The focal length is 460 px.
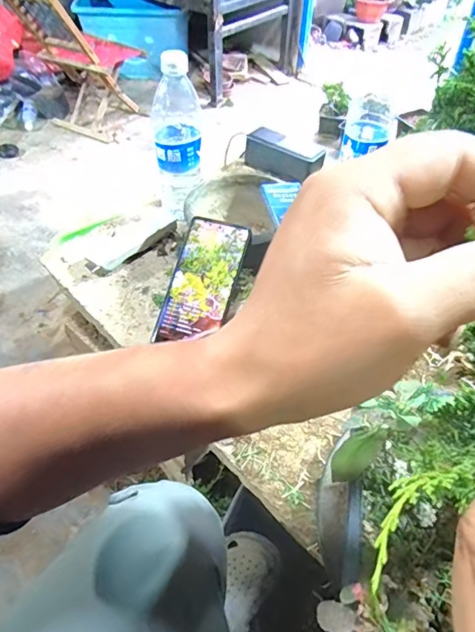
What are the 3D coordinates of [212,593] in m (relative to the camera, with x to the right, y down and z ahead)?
(-0.019, 0.219, 0.360)

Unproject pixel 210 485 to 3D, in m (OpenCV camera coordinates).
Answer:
(-0.057, 0.362, 0.976)

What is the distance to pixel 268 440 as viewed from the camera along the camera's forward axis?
45.9 cm

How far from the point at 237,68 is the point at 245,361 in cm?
256.5

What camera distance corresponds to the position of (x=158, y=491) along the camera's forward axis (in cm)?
38.7

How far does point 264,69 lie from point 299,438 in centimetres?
242.9

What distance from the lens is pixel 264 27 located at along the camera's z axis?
2294 millimetres

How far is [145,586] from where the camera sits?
0.335 meters

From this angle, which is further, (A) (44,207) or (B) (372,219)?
(A) (44,207)

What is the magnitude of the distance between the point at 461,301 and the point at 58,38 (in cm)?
201.5

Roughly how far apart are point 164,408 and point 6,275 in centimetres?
156.4

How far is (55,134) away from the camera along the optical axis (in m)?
1.994

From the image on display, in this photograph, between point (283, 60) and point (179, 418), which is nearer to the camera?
point (179, 418)

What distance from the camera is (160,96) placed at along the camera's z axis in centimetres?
57.7

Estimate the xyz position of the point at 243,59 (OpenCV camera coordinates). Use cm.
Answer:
(3.0, -134.6, 239.5)

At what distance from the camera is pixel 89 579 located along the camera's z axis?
0.343 m

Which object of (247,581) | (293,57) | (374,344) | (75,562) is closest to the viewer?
(374,344)

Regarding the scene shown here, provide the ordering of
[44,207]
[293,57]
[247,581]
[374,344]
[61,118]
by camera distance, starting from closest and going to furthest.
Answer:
[374,344] < [247,581] < [44,207] < [61,118] < [293,57]

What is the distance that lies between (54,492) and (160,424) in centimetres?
11.1

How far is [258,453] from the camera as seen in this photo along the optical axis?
1.470 ft

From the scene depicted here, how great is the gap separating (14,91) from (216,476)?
1903 millimetres

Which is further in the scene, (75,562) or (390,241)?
(75,562)

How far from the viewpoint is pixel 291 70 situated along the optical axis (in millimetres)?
2403
